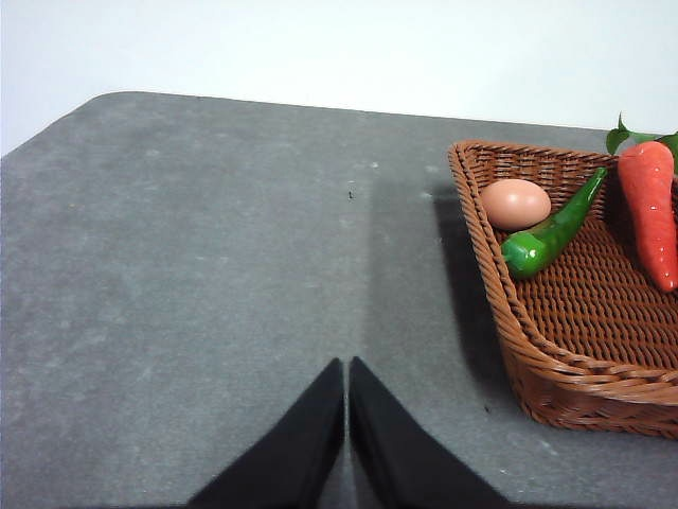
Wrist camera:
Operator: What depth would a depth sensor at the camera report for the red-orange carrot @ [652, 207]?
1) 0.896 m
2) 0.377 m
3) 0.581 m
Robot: 2)
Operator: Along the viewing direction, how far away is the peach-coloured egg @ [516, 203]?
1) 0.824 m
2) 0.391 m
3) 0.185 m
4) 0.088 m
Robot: 2)
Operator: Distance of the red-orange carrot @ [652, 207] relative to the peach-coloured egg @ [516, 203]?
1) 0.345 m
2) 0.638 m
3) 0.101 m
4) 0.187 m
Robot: 3)
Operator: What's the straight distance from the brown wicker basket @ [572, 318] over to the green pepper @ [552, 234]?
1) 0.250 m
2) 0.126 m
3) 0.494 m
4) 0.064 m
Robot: 4)
